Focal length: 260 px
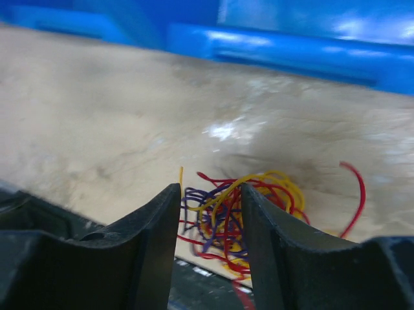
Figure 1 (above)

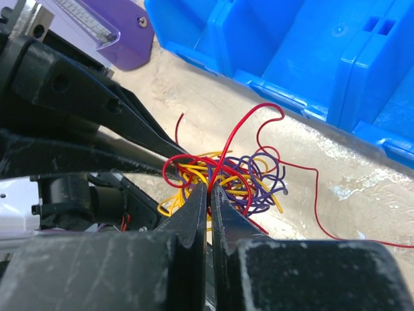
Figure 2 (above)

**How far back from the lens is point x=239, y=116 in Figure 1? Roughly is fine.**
19 centimeters.

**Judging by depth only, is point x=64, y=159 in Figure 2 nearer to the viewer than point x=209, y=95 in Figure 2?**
Yes.

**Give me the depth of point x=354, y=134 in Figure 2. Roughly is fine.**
23 centimeters.

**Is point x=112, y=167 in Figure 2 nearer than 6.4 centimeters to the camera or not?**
No.

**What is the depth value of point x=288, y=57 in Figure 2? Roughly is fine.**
33 centimeters.

